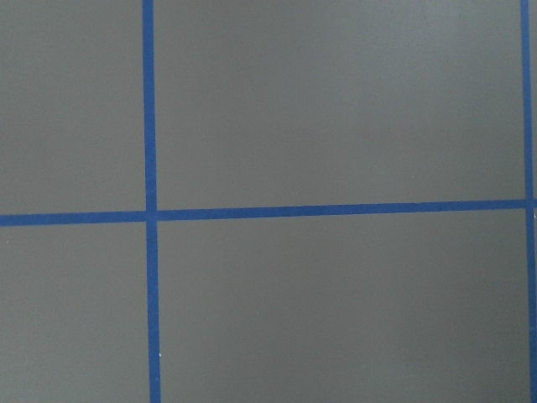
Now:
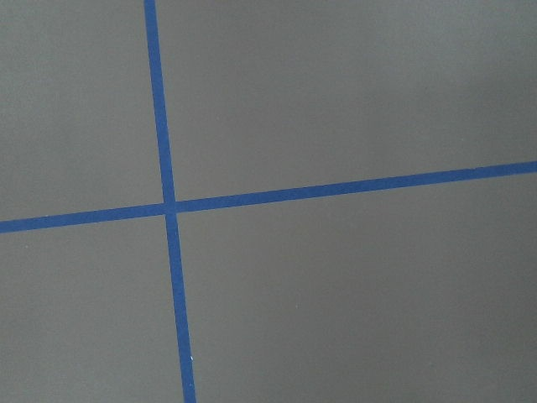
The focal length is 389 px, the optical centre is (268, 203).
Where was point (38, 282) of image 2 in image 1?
[16, 276]
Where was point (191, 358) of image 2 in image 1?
[159, 354]
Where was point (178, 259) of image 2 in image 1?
[155, 264]
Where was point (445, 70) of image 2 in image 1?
[403, 117]
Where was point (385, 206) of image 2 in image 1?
[342, 230]
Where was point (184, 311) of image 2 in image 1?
[156, 311]
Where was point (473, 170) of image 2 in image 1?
[417, 204]
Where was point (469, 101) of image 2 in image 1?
[420, 145]
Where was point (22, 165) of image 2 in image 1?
[8, 163]
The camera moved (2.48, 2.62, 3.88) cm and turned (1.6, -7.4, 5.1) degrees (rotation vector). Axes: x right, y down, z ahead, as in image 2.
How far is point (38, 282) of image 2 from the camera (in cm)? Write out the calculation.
Match in image 1: (16, 276)
Lens distortion: small
With the camera's turn undone = (16, 276) rotated by (-1.6, 7.4, -5.1) degrees = (88, 300)
Shift in x = 88 − 38 = 50 px
Pixels from centre = 88 − 268 = -180 px
Depth = (focal length × move right − pixels from centre × move ahead) ÷ shift = (389 × 2.48 − (-180) × 3.88) ÷ 50 = (964.72 − (-698.4)) ÷ 50 = 1663.12 ÷ 50 = 33.3 cm
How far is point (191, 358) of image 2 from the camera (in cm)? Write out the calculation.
Match in image 1: (159, 354)
Lens distortion: small
With the camera's turn undone = (159, 354) rotated by (-1.6, 7.4, -5.1) degrees = (225, 369)
Shift in x = 225 − 191 = 34 px
Pixels from centre = 225 − 268 = -43 px
Depth = (focal length × move right − pixels from centre × move ahead) ÷ shift = (389 × 2.48 − (-43) × 3.88) ÷ 34 = (964.72 − (-166.84)) ÷ 34 = 1131.56 ÷ 34 = 33.3 cm
